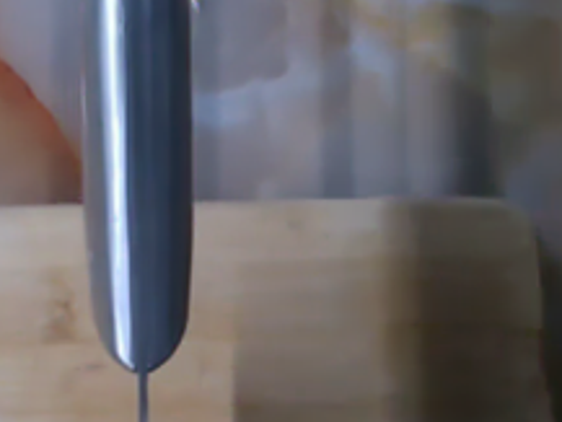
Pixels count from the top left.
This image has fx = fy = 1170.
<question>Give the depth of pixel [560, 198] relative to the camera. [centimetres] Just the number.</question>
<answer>35.3</answer>
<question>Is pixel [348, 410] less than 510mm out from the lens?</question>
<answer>Yes</answer>
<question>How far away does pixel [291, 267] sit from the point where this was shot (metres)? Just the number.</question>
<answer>0.324</answer>
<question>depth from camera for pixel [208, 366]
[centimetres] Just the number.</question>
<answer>31.7</answer>
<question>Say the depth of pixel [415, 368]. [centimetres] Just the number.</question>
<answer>32.1</answer>
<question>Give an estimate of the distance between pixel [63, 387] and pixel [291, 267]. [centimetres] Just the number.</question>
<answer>7.1</answer>
